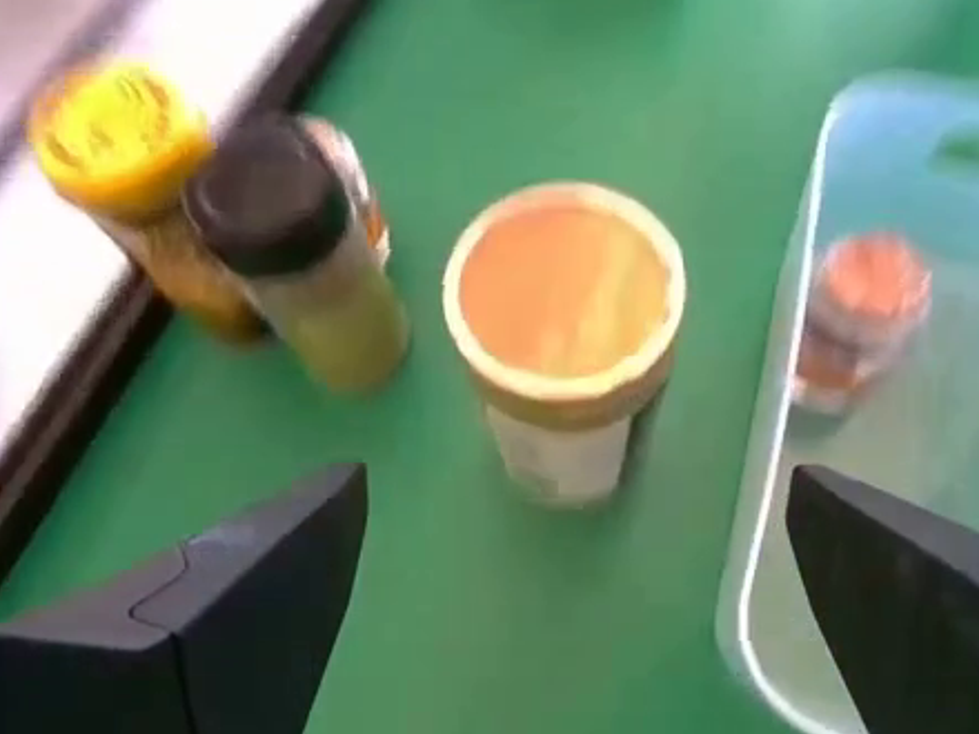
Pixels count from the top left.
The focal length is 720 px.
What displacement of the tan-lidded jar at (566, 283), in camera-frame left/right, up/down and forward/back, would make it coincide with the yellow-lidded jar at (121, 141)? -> 129 mm to the left, 45 mm up, 22 mm forward
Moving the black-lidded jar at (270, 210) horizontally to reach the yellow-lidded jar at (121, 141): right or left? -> Left
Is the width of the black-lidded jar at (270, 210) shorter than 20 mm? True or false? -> False
